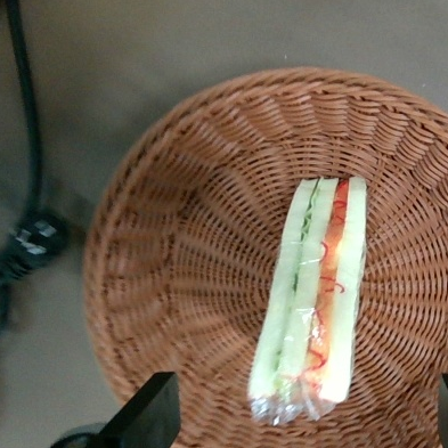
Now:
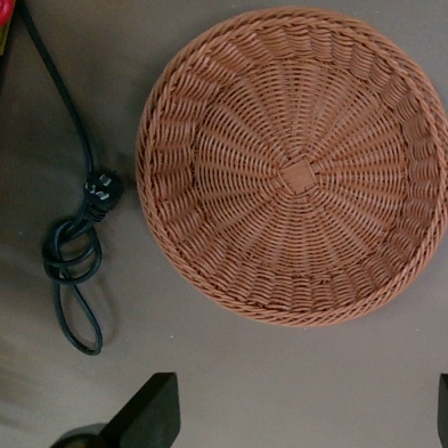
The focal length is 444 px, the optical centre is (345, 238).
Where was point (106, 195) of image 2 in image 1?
[39, 249]
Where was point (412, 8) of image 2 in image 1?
out of view
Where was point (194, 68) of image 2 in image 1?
[216, 118]
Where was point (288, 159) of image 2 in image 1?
hidden
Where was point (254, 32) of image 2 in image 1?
[309, 94]
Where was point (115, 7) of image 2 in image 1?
[134, 19]
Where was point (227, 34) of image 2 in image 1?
[272, 87]
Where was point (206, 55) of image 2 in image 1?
[236, 106]
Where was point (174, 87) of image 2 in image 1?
[181, 135]
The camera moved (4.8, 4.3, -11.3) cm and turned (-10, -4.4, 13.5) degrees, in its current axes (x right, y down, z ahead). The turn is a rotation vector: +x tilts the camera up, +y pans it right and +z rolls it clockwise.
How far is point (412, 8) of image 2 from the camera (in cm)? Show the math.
In image 1: out of view, so can't triangulate
Depth ≈ 40.5 cm
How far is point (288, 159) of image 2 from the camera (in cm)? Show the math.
In image 1: hidden, so can't triangulate
Depth ≈ 43.6 cm
